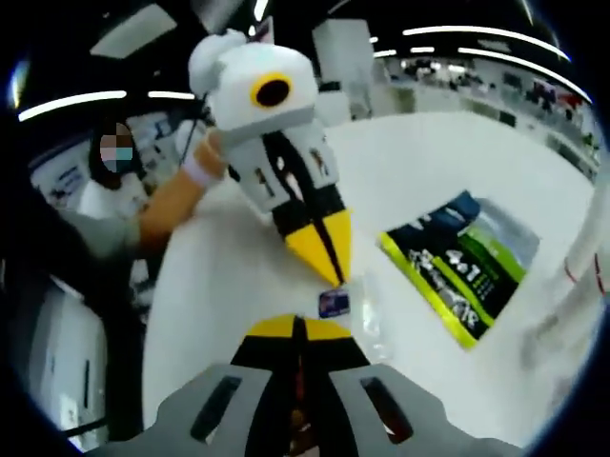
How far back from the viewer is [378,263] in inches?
5.97

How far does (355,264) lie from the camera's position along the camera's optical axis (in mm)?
157

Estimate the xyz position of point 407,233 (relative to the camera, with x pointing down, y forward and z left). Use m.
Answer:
(0.005, 0.164, -0.094)

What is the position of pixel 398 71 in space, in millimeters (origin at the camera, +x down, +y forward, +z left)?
(-3103, 2771, -1917)

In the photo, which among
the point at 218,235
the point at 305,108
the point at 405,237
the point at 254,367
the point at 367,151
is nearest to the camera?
the point at 254,367

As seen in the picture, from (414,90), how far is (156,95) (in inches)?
206.50

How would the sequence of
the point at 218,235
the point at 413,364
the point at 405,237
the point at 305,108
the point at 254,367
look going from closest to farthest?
the point at 254,367 < the point at 413,364 < the point at 305,108 < the point at 405,237 < the point at 218,235

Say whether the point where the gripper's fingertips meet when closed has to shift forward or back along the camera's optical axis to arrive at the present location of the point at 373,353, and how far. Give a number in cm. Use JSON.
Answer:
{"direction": "back", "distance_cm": 2.7}

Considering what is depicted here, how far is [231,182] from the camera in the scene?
35.3 cm

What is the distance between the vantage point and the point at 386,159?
11.31 inches

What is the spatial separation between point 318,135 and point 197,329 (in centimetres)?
18.9

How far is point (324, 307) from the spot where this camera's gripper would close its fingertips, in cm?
0.8

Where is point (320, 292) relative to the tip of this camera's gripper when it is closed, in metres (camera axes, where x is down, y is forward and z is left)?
(-0.007, 0.017, -0.002)

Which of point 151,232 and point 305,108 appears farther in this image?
point 151,232

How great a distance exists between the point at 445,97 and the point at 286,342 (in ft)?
9.79

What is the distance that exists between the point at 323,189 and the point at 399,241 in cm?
8.0

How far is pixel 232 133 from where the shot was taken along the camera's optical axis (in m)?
0.12

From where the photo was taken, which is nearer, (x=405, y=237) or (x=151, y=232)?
(x=405, y=237)

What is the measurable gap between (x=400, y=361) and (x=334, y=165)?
0.490 ft

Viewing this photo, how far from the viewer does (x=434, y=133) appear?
14.06 inches

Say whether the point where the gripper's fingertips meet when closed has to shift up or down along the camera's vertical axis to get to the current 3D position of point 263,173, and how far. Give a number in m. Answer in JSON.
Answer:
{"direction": "up", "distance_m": 0.095}

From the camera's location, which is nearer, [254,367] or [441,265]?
[254,367]

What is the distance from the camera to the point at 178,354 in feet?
0.39

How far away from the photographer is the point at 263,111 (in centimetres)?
11.3

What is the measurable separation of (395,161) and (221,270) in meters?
0.28

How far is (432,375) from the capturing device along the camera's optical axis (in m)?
0.08

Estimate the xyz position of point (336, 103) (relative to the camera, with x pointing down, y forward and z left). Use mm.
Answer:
(-1275, 1764, -354)
